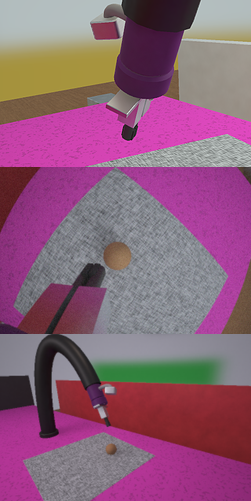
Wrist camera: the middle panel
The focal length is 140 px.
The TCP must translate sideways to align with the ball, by 0.3 inches to the right.
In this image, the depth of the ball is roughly 7.2 inches.
